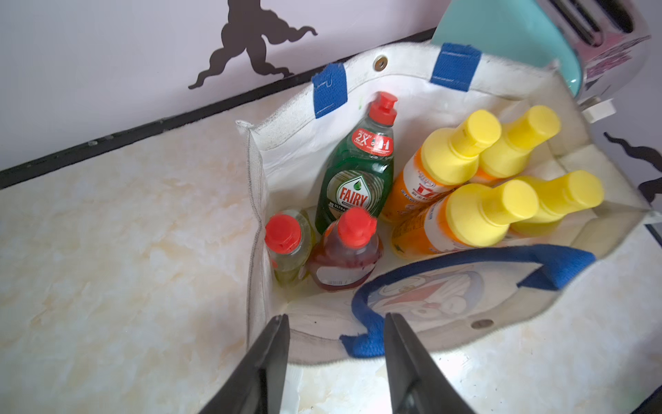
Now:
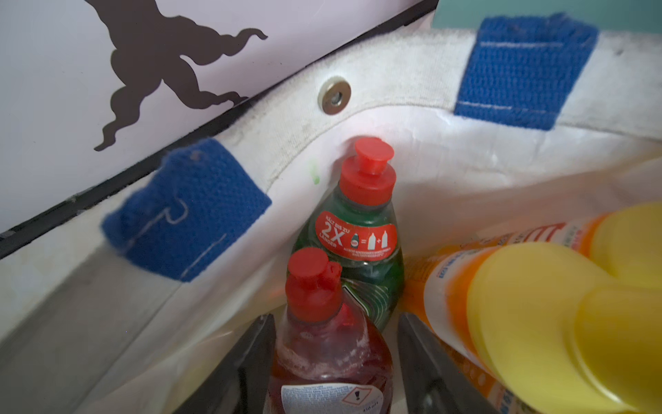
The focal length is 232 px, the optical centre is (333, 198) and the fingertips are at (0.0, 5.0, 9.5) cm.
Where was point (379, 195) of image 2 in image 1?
[389, 119]
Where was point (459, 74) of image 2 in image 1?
[433, 64]
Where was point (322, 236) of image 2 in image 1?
[355, 141]
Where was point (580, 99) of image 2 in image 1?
[477, 79]
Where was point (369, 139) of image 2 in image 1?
[387, 93]
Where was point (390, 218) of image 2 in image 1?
[392, 133]
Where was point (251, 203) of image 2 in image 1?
[343, 93]
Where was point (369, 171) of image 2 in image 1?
[385, 106]
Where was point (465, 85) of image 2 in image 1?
[435, 69]
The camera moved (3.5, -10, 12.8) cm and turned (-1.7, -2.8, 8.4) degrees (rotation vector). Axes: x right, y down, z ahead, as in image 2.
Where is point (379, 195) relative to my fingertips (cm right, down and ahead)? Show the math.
Match in image 1: (389, 119)
Lens distortion: small, but non-square pixels can throw off triangulation
Estimated depth ≈ 12.4 cm
Right of the camera = (x - centre x) · depth / focal length = (379 - 333) · 12.4 / 232 = 2.5 cm
Down from the camera = (y - centre y) · depth / focal length = (195 - 198) · 12.4 / 232 = -0.2 cm
From the fingertips = (right, down, depth) - fingertips = (2.5, -0.2, 12.4) - (0.0, 5.0, 9.5) = (2.5, -5.2, 2.9) cm
Would the fingertips close on that exact spot? no
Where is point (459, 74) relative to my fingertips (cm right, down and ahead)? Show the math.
Match in image 1: (433, 64)
Lens distortion: small, but non-square pixels can throw off triangulation
Estimated depth ≈ 10.0 cm
Right of the camera ≈ 5.5 cm
Down from the camera ≈ -5.0 cm
From the fingertips = (right, down, depth) - fingertips = (5.5, -5.0, 10.0) - (0.0, 5.0, 9.5) = (5.5, -10.0, 0.5) cm
Would the fingertips close on that exact spot? no
